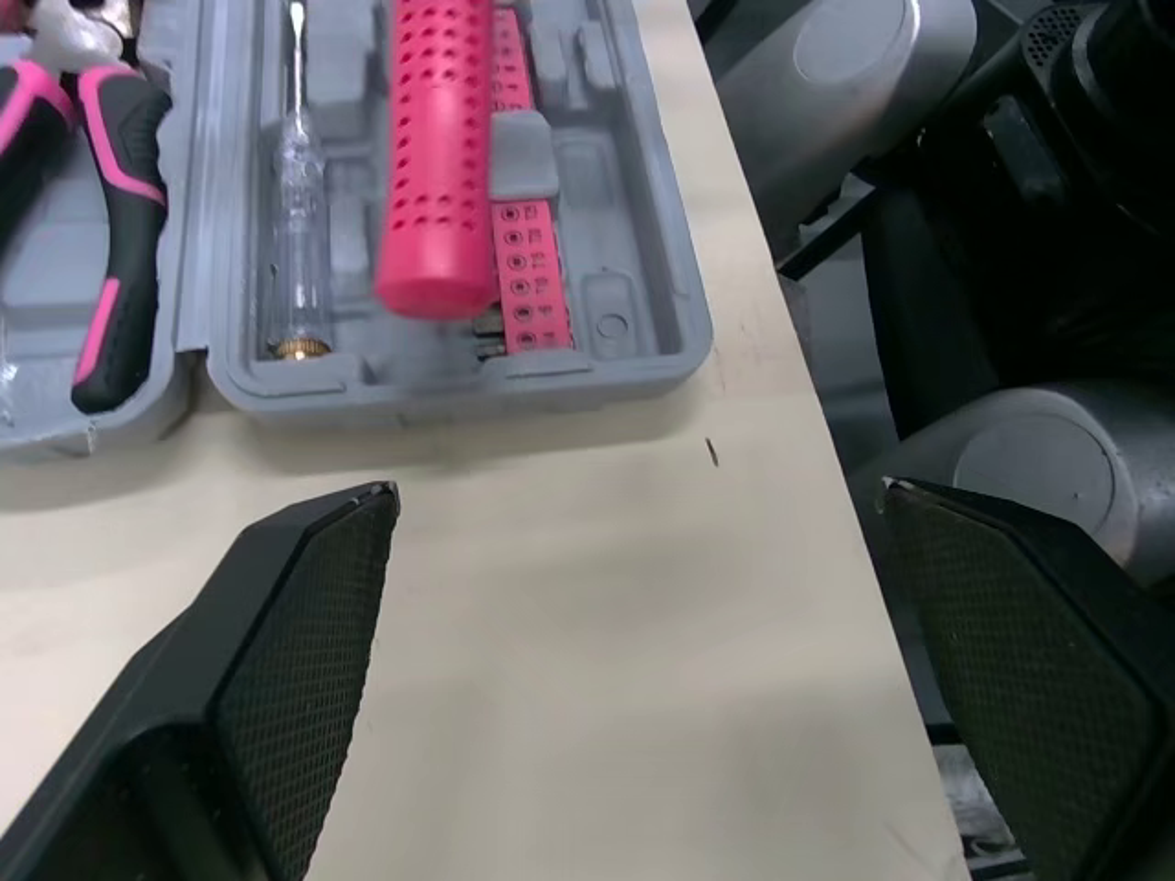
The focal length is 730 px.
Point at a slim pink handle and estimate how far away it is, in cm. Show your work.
Position in the image: (434, 274)
Edge pixels: (390, 159), (487, 159)
Apparent span = 487 - 390 = 97 px
Physical span ~ 1.7 cm
Distance = focal length * physical span / apparent span = 730 * 1.7 / 97 = 12.8 cm
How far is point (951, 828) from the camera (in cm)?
15.1
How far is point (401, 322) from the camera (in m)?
0.174
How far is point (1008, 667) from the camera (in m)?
0.074
